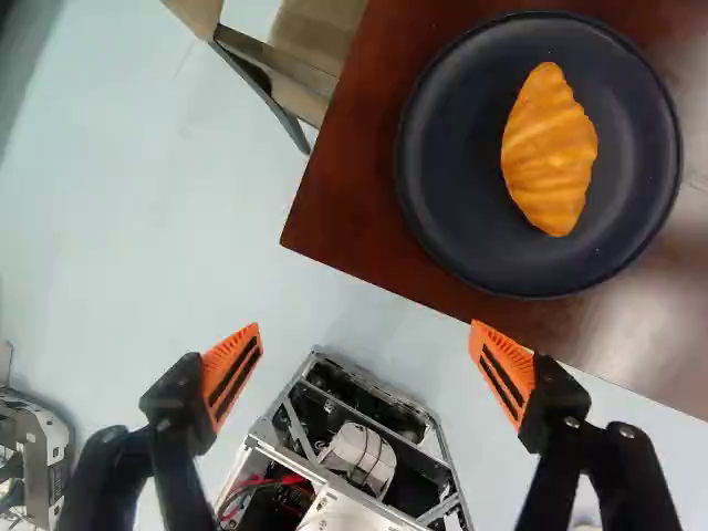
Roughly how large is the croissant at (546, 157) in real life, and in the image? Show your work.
Real size ≈ 11.5 cm
Edges: (530, 222), (566, 81)
Size in pixels = √((566 − 530)² + (222 − 81)²) = 146 px
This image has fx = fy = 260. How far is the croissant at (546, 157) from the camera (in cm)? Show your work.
Distance = focal length × real size ÷ size in pixels = 260 × 11.5 ÷ 146 = 20.5 cm
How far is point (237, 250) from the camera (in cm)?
101.9
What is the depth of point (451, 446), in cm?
103.6
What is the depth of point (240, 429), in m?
1.118
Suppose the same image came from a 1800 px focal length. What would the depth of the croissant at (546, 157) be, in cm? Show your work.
Distance = focal length × real size ÷ size in pixels = 1800 × 11.5 ÷ 146 = 141.8 cm
